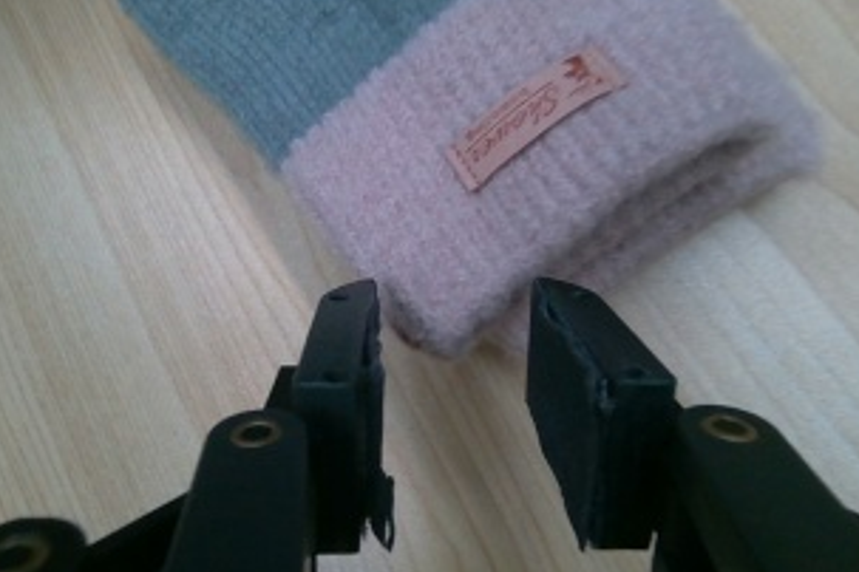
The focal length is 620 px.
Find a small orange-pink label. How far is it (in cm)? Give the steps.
Location: (596, 77)
Opposite edges: (514, 90), (544, 132)
Span in pixels = sqrt((544 - 514)^2 + (132 - 90)^2) = 52 px
Real span ≈ 1.0 cm
Depth = focal length * real span / span in pixels = 620 * 1.0 / 52 = 11.9 cm
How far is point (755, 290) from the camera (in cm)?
13.1
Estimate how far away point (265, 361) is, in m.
0.141
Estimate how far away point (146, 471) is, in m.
0.140
